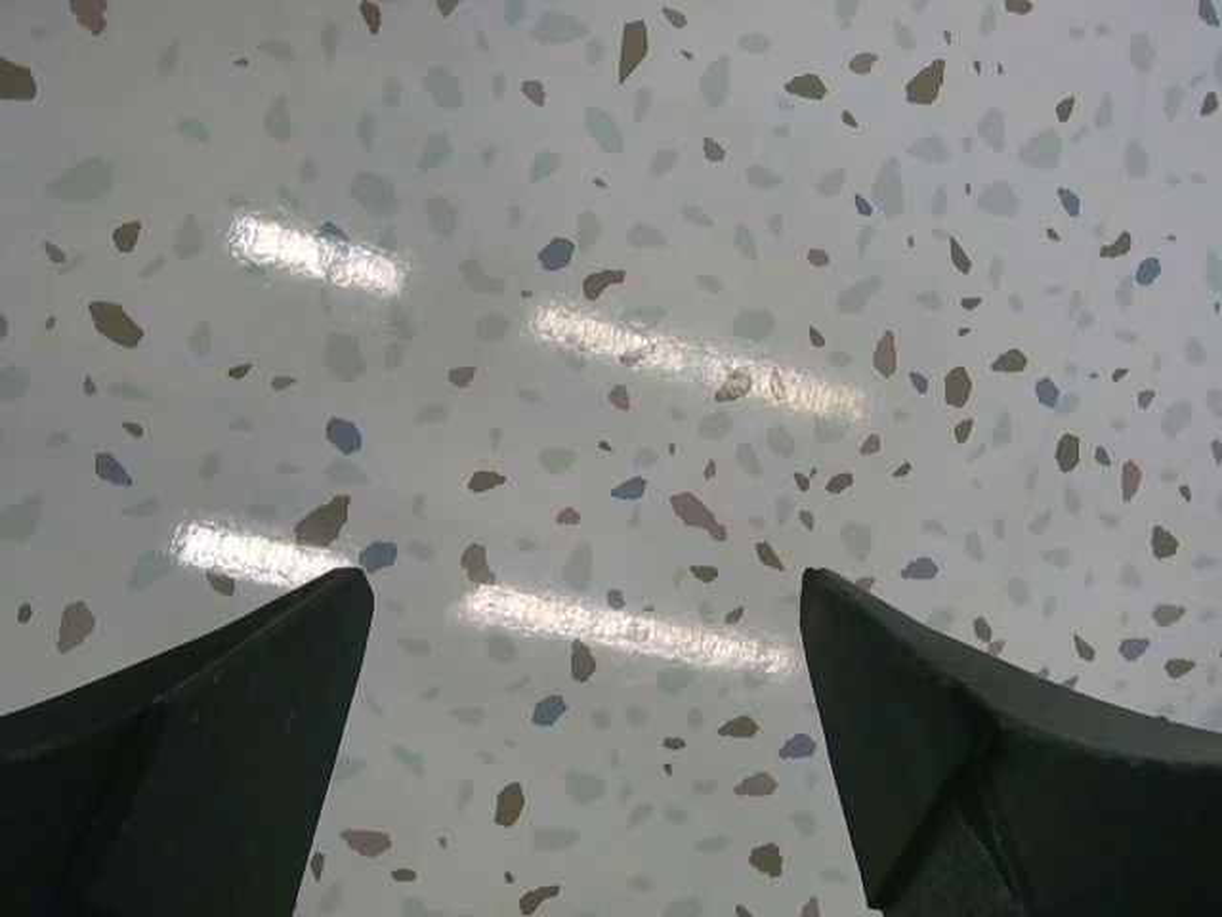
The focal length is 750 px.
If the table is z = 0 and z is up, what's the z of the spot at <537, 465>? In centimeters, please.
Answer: 0.0 cm.
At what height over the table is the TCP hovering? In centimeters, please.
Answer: 17.1 cm.
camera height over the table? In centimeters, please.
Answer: 31.5 cm.
